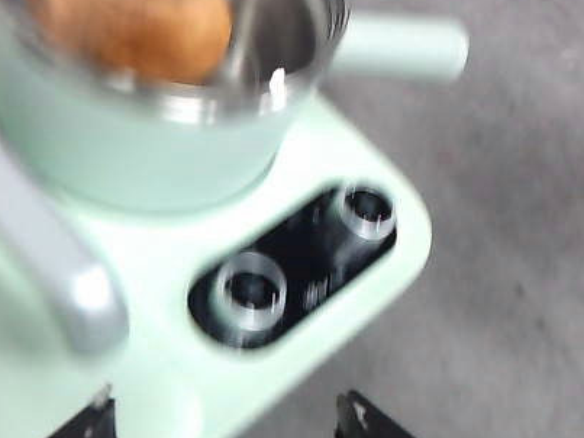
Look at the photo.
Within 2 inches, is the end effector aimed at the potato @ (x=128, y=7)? No
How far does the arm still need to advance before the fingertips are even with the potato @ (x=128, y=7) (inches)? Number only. 7.5
